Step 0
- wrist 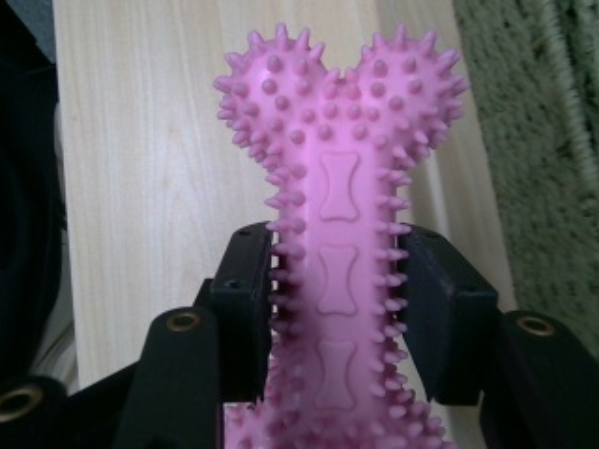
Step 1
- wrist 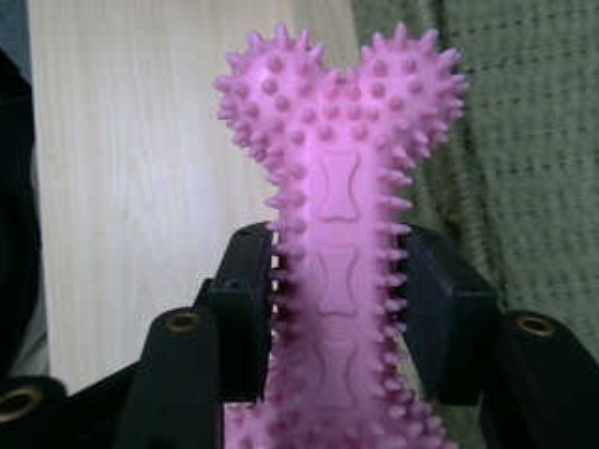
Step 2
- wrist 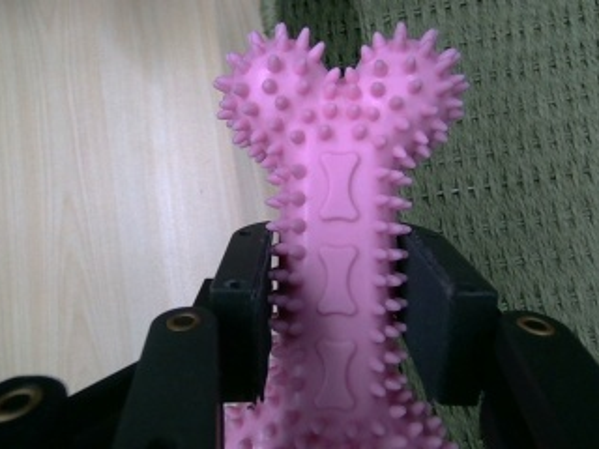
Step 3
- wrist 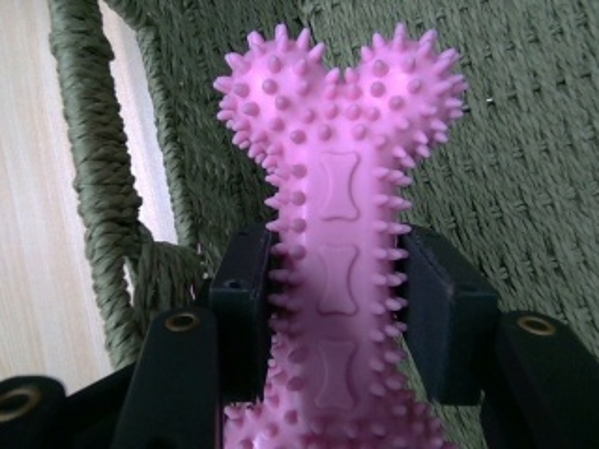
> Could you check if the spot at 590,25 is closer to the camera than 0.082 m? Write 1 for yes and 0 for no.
0
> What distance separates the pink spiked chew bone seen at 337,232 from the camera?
Close to 0.077 m.
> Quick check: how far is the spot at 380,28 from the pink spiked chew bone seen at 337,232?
Best guess: 0.159 m.
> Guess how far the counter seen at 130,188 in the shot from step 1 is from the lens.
Around 0.280 m.
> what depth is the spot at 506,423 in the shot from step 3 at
It's 0.061 m away.
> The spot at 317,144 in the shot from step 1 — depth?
The camera is 0.079 m from the spot at 317,144 in the shot from step 1.
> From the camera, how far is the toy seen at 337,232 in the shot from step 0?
Maybe 0.077 m.
